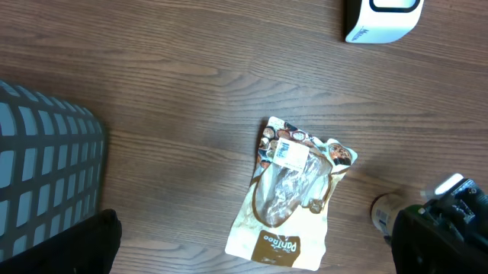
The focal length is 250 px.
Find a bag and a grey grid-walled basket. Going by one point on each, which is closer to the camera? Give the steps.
Bag: pixel (278, 230), depth ≈ 37.7 cm
Grey grid-walled basket: pixel (53, 144), depth ≈ 22.2 cm
Compare the depths: 22.2 < 37.7
Closer to the camera: grey grid-walled basket
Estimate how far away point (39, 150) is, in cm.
20.3
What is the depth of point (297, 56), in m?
0.40
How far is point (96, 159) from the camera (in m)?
0.33
